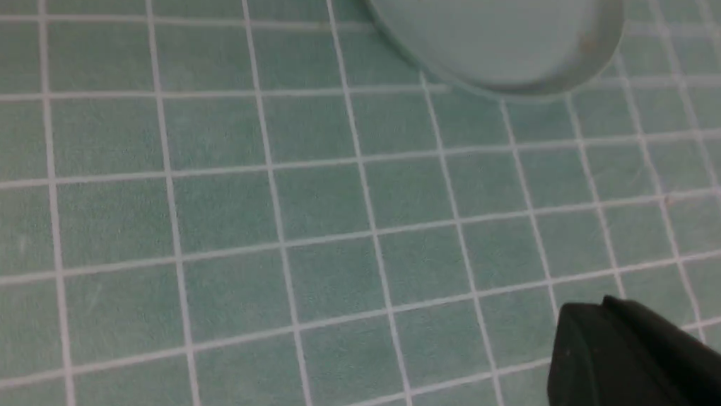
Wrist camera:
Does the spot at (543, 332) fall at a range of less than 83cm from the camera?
yes
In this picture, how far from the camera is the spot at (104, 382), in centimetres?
~26.5cm
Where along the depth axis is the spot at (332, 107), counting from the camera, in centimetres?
~33.2cm
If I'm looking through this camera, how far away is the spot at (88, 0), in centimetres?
~30.4cm
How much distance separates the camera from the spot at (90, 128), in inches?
~11.3in
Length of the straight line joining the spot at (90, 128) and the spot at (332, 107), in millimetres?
~118mm
